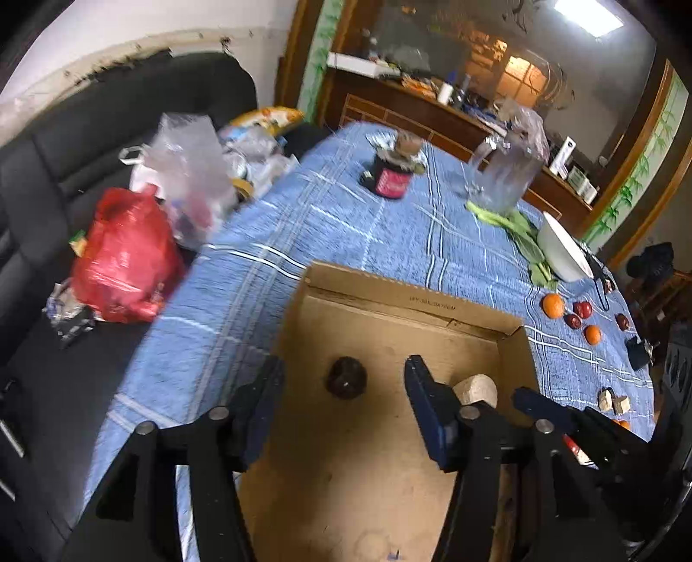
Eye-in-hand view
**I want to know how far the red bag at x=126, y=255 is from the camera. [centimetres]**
36.0

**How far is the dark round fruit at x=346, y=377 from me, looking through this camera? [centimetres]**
15.6

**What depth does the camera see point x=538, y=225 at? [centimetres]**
45.4

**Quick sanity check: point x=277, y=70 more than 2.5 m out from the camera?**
No

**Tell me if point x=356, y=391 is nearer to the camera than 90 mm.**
No

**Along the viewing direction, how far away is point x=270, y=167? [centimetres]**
74.8

